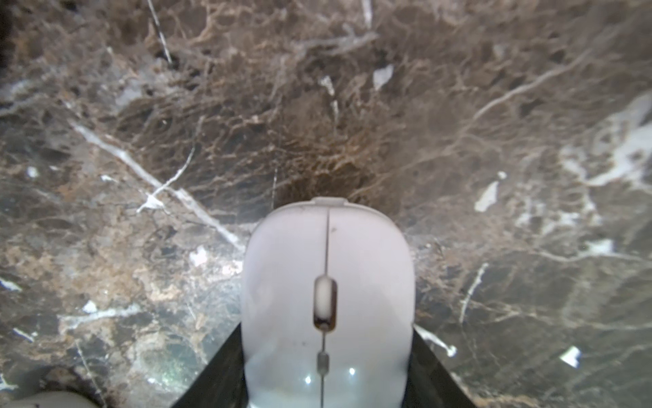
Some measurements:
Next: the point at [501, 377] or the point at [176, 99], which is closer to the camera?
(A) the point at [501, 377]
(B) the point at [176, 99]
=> B
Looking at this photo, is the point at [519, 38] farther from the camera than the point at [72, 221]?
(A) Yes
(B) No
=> B
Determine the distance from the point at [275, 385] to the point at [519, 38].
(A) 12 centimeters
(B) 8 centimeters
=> A
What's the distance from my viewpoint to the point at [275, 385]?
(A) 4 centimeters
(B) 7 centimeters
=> B
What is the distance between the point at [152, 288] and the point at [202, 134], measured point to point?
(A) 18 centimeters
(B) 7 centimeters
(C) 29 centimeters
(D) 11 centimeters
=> B
